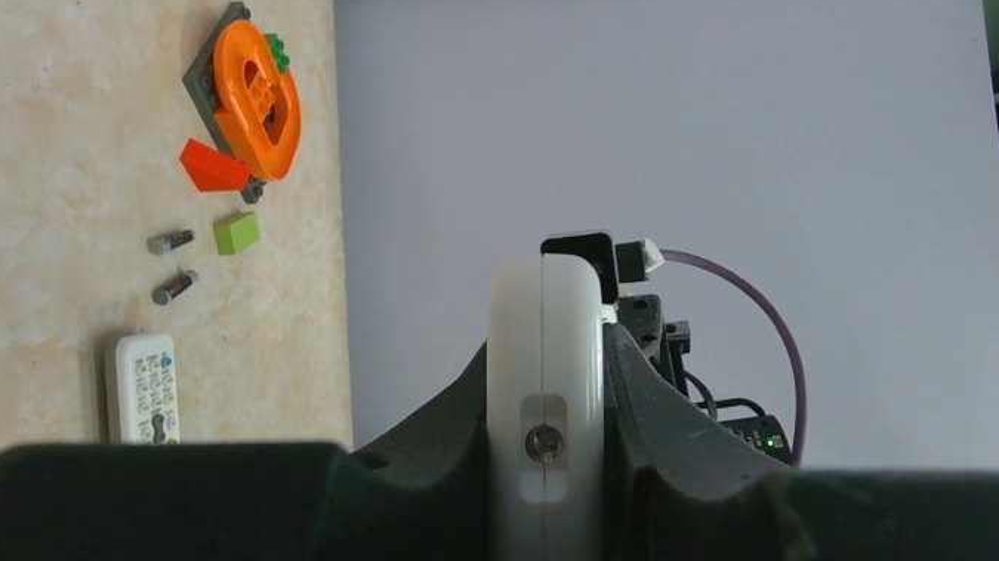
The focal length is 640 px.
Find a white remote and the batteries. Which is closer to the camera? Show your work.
White remote: pixel (148, 391), depth ≈ 38.3 cm
Batteries: pixel (172, 243), depth ≈ 44.1 cm
Comparison: 38.3 < 44.1
Answer: white remote
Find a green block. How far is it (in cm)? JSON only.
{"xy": [236, 233], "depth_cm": 52.5}
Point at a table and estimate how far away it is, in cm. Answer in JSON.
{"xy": [42, 77], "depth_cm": 34.2}
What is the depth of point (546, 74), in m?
0.909
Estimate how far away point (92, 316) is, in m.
0.371
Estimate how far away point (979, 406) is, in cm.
89.2
